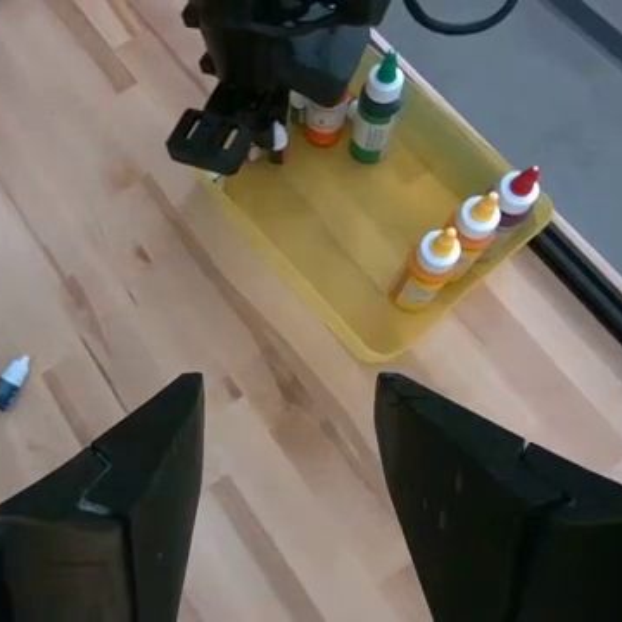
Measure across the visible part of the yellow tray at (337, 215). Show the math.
Real size ~ 20.6 cm
Edges: (288, 280), (464, 124)
Apparent size = sqrt((464 - 288)**2 + (280 - 124)**2) = 235 px
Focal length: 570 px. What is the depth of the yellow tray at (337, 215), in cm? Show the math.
Distance from the camera = focal length * real size / apparent size = 570 * 20.6 / 235 = 50.0 cm
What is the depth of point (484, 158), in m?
0.479
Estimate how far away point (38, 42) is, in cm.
58.8
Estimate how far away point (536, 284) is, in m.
0.469
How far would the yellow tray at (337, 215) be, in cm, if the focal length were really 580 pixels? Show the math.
Distance from the camera = focal length * real size / apparent size = 580 * 20.6 / 235 = 50.8 cm
